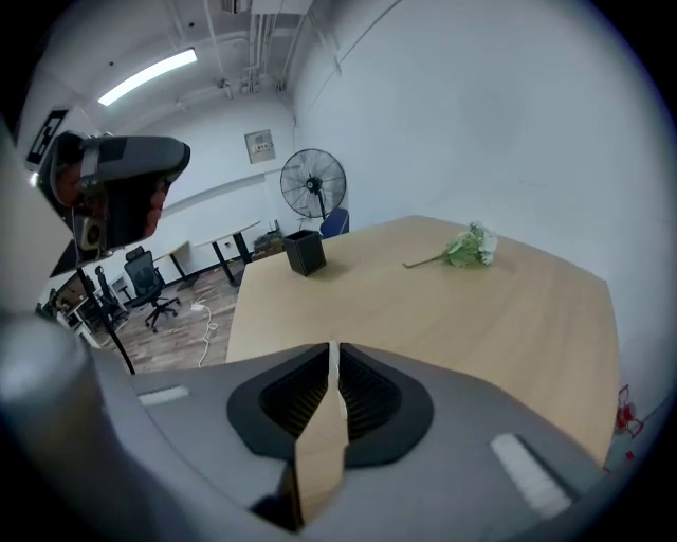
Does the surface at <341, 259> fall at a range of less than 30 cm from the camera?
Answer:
No.
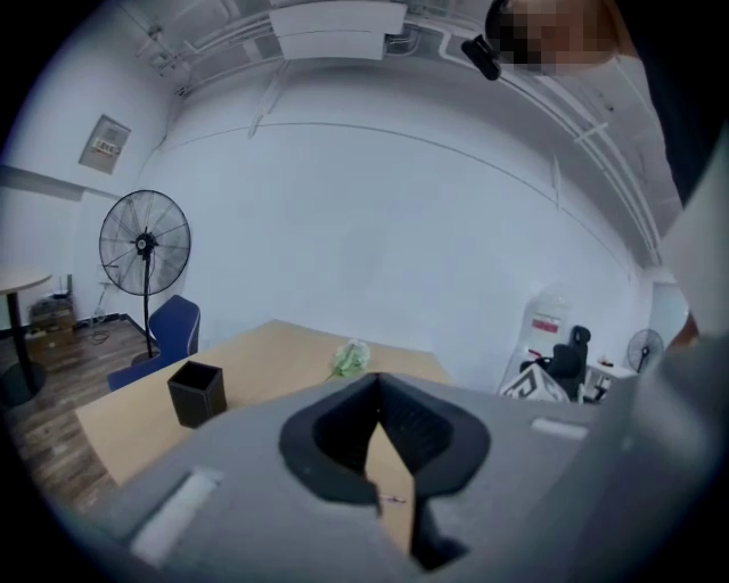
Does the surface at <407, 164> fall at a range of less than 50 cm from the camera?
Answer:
No.
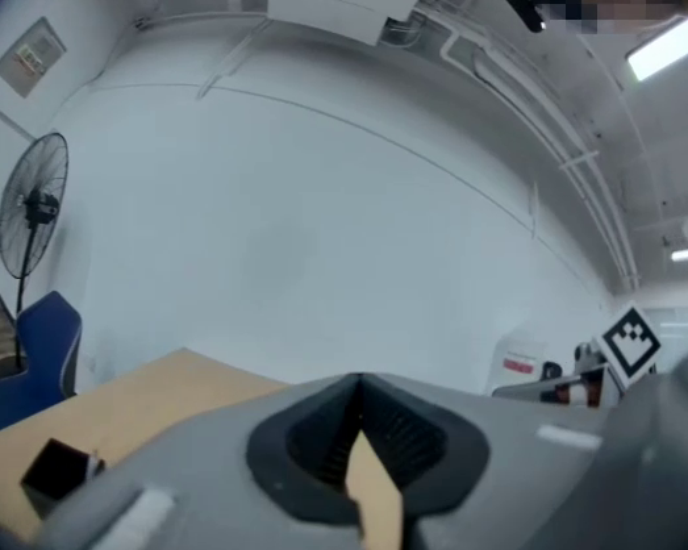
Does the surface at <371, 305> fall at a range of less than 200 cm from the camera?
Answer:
Yes.
